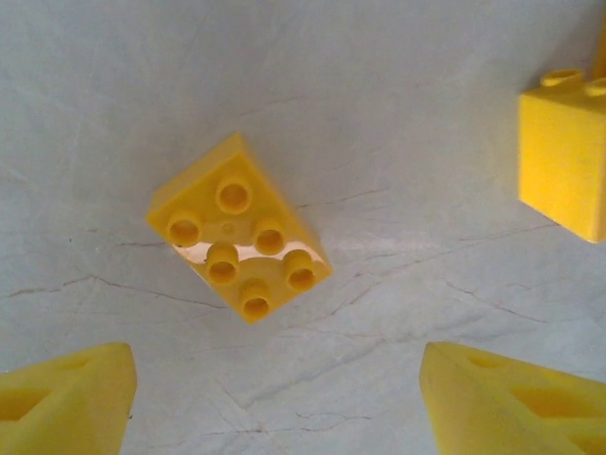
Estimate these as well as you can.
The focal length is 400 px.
From the camera's view, the space between the yellow lego located at <221, 213> and the yellow brick located at <563, 111> lies on which side of the yellow lego located at <221, 213>, left or right?
=> right
Pushing the yellow brick located at <563, 111> over toward the yellow lego located at <221, 213>: right or left, camera view?
=> left
When handing tools across in bottom-to-top image order, which of the yellow brick located at <563, 111> or the yellow lego located at <221, 213> passes over last?
=> the yellow brick
